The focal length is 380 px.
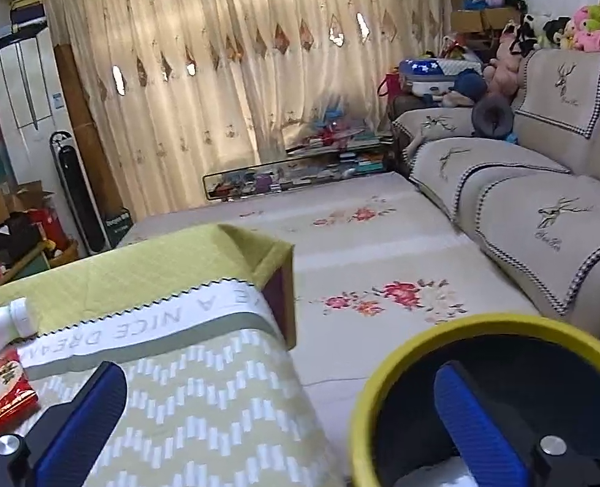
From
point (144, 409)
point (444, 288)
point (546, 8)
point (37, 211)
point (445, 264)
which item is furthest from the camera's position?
point (37, 211)

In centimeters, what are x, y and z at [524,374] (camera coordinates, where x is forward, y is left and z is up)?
(29.2, -21.3, -11.9)

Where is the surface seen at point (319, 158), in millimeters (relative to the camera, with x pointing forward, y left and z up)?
(2574, -138, 587)

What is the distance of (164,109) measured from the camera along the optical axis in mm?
2622

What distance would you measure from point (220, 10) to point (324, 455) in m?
2.904

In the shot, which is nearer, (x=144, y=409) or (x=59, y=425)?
(x=59, y=425)

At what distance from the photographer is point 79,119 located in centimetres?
238.1

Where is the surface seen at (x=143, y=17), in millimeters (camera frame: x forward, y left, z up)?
(2294, 1144, 1727)

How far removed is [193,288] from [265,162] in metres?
2.570

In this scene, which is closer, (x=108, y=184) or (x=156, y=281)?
(x=156, y=281)

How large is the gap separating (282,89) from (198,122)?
2.260ft

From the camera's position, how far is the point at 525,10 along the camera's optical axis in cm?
170.8

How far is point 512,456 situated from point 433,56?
2851 mm

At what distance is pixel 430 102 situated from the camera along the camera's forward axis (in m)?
2.027

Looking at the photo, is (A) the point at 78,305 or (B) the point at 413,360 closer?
(B) the point at 413,360

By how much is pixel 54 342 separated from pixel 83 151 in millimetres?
2606

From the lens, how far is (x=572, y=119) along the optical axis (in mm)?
1297

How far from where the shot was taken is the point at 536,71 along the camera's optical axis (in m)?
1.534

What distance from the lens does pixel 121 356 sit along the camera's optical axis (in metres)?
0.274

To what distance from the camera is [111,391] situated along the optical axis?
0.321 feet

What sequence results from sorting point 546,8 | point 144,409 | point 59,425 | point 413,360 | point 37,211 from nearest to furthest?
point 59,425 → point 144,409 → point 413,360 → point 546,8 → point 37,211

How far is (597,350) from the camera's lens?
0.771ft

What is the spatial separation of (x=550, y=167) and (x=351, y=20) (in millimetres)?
1817
